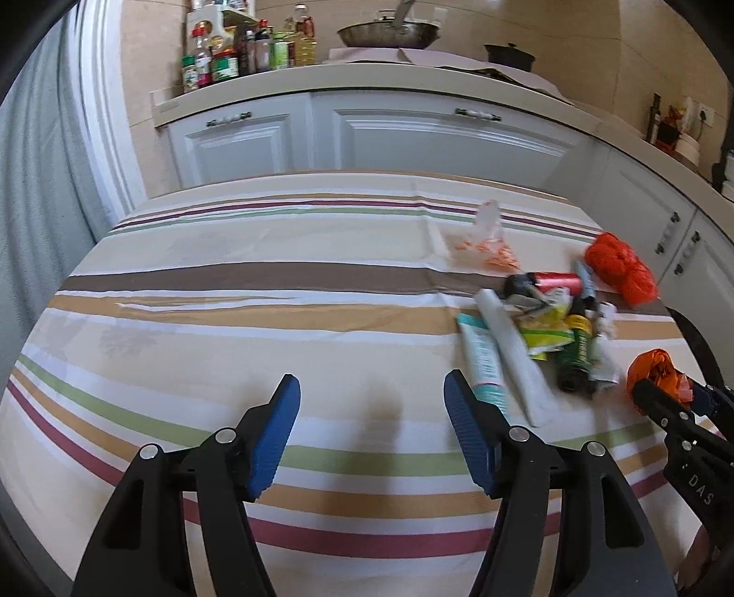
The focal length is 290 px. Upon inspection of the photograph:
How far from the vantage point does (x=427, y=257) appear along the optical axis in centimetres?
23.2

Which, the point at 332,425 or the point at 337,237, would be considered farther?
the point at 337,237

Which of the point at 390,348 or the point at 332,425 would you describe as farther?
the point at 390,348

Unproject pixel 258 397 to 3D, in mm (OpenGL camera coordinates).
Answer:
(-60, -54, -140)

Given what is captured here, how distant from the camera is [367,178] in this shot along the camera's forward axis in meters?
0.364

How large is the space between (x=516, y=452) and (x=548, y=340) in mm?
113

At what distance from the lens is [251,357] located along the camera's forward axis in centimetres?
15.9

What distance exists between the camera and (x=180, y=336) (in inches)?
6.61

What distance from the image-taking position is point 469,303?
0.193 metres

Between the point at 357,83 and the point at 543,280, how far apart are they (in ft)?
1.894

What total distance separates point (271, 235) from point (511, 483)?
0.862 feet

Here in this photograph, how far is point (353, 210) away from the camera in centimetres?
29.3

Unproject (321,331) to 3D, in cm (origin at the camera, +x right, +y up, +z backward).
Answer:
(-2.8, -2.1, -17.4)

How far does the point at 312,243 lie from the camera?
0.804 feet

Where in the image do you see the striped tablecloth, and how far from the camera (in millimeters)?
[229,293], 199 millimeters

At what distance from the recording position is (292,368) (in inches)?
6.06

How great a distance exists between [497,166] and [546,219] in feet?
1.451

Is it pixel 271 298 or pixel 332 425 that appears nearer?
pixel 332 425
